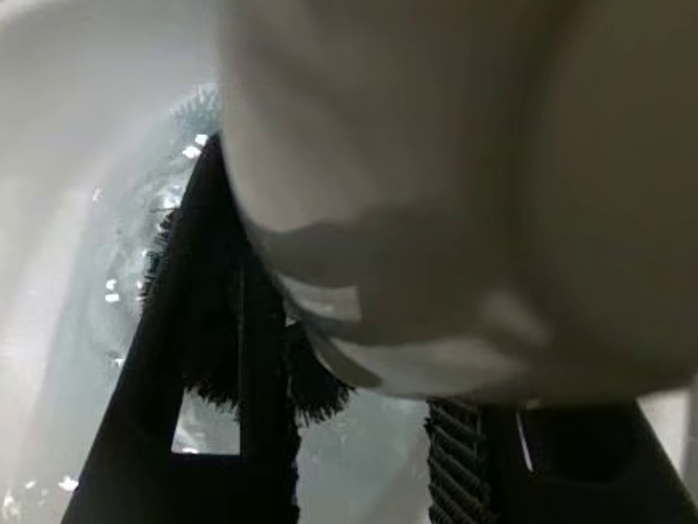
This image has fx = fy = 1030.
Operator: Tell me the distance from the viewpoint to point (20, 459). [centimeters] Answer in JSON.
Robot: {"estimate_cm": 38.0}
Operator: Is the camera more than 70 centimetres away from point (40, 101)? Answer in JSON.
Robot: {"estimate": false}
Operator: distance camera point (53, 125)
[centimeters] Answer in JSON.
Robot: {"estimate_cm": 34.0}
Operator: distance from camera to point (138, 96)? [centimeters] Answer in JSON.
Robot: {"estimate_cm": 34.0}
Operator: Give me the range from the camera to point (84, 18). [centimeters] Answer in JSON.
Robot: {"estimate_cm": 30.1}
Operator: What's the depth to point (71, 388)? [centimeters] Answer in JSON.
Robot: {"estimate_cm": 37.9}
